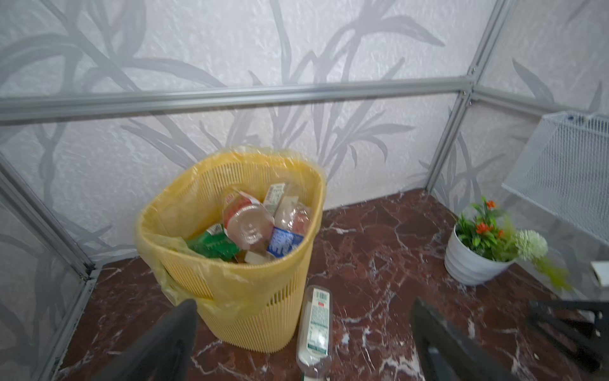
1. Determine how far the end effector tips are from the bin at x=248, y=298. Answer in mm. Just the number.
181
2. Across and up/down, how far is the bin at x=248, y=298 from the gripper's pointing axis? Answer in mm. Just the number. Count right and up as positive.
(-62, -130)
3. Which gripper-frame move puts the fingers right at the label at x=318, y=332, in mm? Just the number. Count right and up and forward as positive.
(+32, -325, +189)
